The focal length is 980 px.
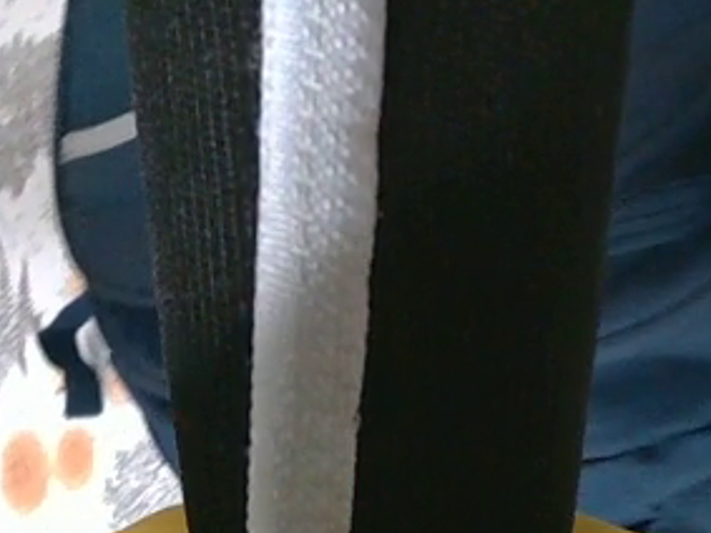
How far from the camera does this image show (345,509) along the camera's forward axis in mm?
62

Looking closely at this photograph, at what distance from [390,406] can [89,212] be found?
0.864ft

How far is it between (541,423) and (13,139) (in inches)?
19.54

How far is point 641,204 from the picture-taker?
190 millimetres

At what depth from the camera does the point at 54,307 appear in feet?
1.567

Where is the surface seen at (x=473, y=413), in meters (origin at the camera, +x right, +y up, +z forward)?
(0.007, -0.009, 0.061)

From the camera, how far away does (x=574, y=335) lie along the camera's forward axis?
0.061m

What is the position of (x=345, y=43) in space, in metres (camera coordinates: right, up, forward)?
(-0.001, 0.012, 0.053)

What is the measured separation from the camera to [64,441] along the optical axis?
462 mm

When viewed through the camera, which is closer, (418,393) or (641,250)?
(418,393)

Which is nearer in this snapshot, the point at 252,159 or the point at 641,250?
the point at 252,159

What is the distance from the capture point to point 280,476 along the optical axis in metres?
0.061

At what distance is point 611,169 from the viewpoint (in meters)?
0.059

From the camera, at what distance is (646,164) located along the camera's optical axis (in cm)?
18.8

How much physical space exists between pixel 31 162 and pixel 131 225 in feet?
0.762

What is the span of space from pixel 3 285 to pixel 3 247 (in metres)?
0.020

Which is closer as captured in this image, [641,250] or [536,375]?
[536,375]

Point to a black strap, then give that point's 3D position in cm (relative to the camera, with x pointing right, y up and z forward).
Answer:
[506,86], at (0.9, 1.0, 5.5)
